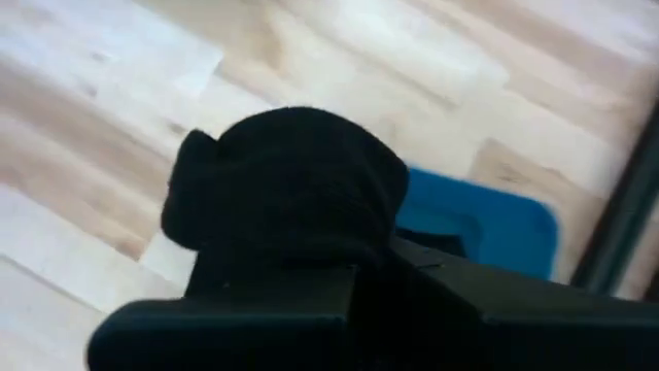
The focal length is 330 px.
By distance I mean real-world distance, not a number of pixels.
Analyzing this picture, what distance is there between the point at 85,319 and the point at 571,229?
1.238 ft

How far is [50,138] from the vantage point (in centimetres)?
25.9

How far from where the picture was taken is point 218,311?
1.41 inches

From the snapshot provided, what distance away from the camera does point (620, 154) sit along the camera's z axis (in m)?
0.26

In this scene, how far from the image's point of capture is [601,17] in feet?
0.89

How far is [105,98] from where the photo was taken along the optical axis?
0.861 ft

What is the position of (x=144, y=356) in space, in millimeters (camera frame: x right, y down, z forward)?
(-20, 18, 35)

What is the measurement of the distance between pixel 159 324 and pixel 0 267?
0.32 metres

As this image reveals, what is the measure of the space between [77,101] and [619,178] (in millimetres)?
433

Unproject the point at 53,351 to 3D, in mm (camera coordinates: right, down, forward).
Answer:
(-204, 122, 244)

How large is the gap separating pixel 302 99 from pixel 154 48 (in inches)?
4.97

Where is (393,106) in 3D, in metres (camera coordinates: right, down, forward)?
(0.051, -0.064, 0.265)

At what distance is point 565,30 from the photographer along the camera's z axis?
0.27 metres

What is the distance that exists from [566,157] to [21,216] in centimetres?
42.7

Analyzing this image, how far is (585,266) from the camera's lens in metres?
0.25

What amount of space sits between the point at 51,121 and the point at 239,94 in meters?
0.15

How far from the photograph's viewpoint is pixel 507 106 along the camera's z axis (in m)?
0.27

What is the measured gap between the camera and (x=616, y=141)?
264 millimetres
